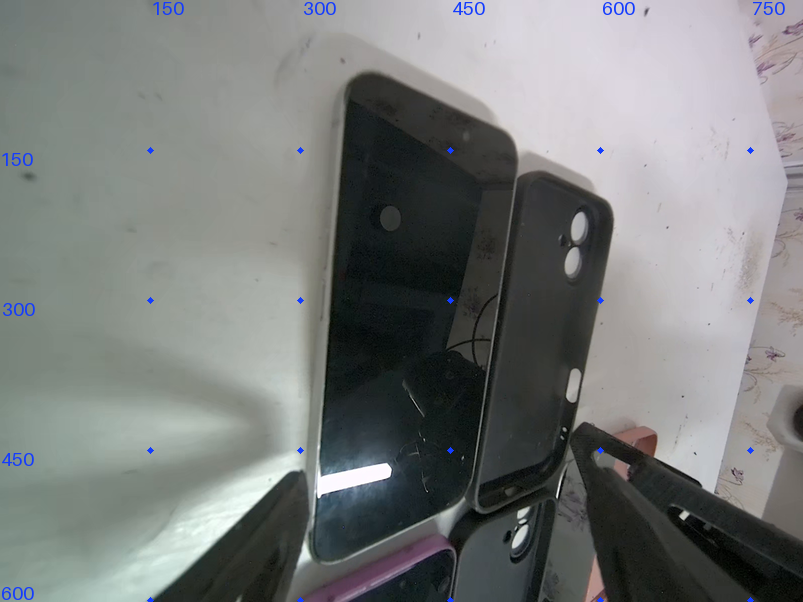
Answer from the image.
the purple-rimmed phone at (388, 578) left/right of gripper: left
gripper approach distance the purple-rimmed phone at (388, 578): 0.3 in
